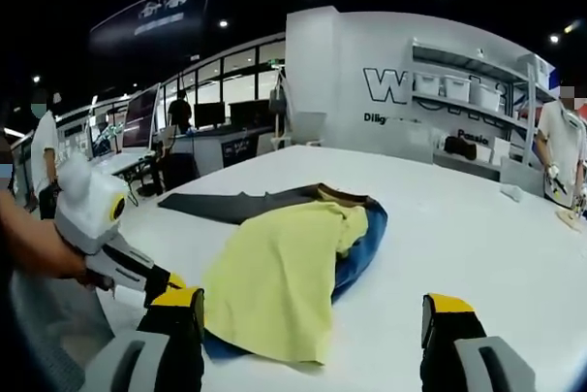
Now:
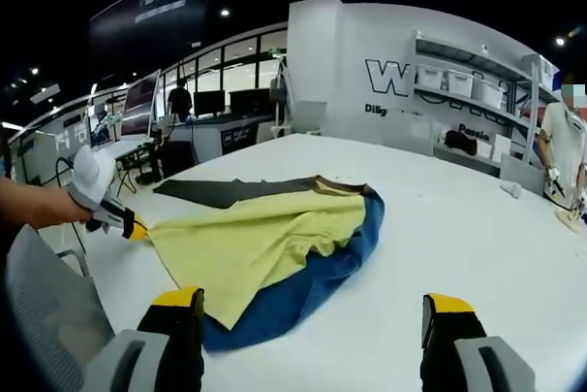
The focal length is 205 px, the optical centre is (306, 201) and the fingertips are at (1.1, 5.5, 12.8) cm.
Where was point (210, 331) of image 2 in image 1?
[214, 340]
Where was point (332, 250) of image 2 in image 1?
[334, 261]
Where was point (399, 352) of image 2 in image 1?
[398, 356]
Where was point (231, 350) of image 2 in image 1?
[234, 358]
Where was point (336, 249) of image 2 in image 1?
[338, 260]
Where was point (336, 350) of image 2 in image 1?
[338, 356]
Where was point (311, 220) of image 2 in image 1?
[314, 233]
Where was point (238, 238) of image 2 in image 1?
[243, 251]
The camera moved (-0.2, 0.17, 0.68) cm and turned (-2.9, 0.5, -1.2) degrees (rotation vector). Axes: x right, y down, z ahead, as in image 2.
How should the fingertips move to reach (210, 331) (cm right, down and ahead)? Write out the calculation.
Match in image 1: (214, 340)
Lens distortion: too large to triangulate
Estimated depth ≈ 17.1 cm
Right of the camera ≈ -10.3 cm
Down from the camera ≈ 14.0 cm
From the fingertips = (right, down, depth) − fingertips = (-10.3, 14.0, 17.1) − (1.1, 5.5, 12.8) = (-11.4, 8.5, 4.3) cm
Would closing now pinch that exact spot? no
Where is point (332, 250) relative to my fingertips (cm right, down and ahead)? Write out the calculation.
Match in image 1: (334, 261)
Lens distortion: small
With the camera's turn undone = (334, 261) rotated by (2.9, -0.5, 1.2) degrees = (331, 250)
Disparity in x = 331 − 332 = -1 px, too small to triangulate
Estimated depth ≈ 29.2 cm
Right of the camera ≈ 3.9 cm
Down from the camera ≈ 7.2 cm
From the fingertips = (right, down, depth) − fingertips = (3.9, 7.2, 29.2) − (1.1, 5.5, 12.8) = (2.8, 1.7, 16.4) cm
Would closing now pinch that exact spot? no
